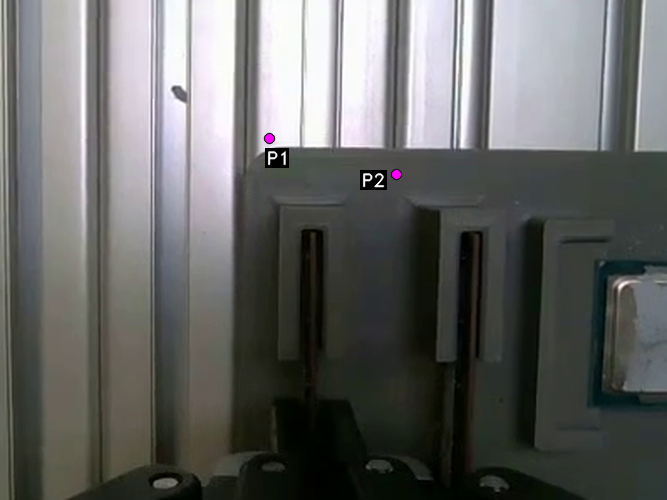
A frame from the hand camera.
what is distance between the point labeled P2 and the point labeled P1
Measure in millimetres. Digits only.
35

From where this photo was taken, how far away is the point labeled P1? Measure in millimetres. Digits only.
174

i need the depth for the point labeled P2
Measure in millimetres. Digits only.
170

